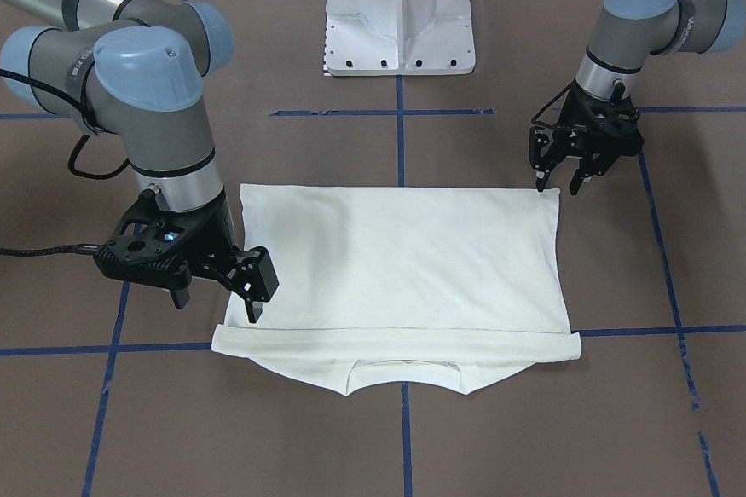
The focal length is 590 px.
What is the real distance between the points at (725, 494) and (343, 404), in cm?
51.1
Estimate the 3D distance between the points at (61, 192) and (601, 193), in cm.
84.3
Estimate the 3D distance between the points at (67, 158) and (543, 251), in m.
0.760
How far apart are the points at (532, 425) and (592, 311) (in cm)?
19.0
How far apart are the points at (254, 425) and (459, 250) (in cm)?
37.2
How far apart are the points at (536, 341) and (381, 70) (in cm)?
54.2
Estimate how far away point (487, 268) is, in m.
0.855
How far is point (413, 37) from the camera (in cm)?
102.9
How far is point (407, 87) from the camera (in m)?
1.016
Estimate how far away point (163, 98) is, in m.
0.483
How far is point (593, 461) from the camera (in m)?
0.776
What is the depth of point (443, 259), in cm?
87.5
